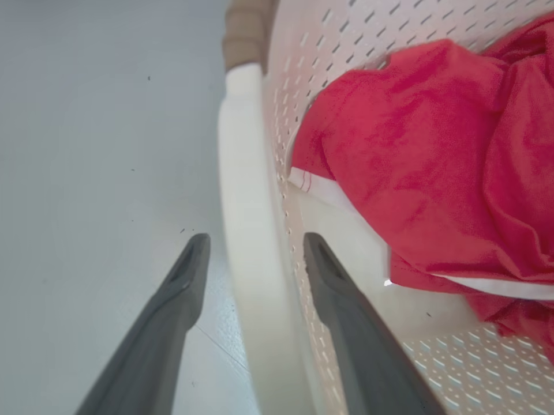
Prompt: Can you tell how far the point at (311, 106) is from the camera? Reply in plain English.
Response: Estimated at 7.5 inches.

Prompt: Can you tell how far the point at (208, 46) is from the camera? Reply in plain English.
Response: Estimated at 8.1 inches.

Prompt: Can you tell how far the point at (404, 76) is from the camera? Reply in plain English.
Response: Estimated at 7.2 inches.

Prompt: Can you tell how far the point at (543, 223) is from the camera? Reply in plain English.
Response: Estimated at 6.4 inches.

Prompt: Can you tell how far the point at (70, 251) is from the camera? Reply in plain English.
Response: Estimated at 8.0 inches.

